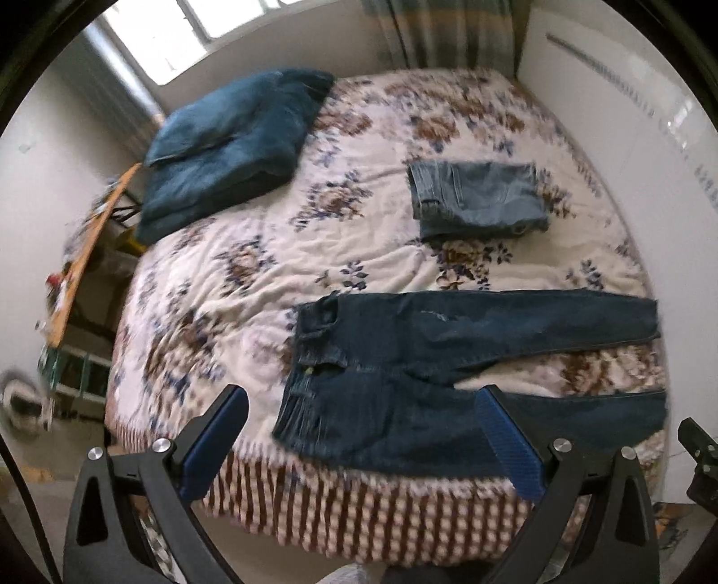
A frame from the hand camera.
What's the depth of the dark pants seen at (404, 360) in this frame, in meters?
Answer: 0.46
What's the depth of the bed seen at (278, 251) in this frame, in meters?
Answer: 0.63
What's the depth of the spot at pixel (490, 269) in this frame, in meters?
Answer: 0.49
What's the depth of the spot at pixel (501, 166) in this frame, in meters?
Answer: 0.49
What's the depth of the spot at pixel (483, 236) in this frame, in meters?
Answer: 0.52
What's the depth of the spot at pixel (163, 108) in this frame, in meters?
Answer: 1.20
